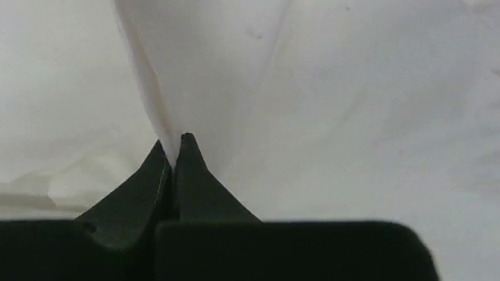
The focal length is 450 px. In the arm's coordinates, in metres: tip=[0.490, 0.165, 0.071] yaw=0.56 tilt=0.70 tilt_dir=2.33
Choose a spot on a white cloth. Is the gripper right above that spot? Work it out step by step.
White cloth: at (342, 21)
Going straight down, the gripper lands at: (192, 119)
Gap right in the picture ≈ 0.058 m
Gap up in the picture ≈ 0.039 m
Picture right, in the arm's axes = (cos(yaw), sin(yaw)) = (cos(0.56), sin(0.56)) = (0.847, 0.531)
Picture up, in the arm's axes = (-sin(yaw), cos(yaw)) = (-0.531, 0.847)
Move = gap right × picture right + gap up × picture up = 0.058 × (0.847, 0.531) + 0.039 × (-0.531, 0.847) = (0.028, 0.064) m
Goal = tip + move = (0.490, 0.165) + (0.028, 0.064) = (0.518, 0.229) m
Distance to move = √(0.028² + 0.064²) = 0.070 m
Lined up (within 0.02 m)? 0.070 ≥ 0.02, so no
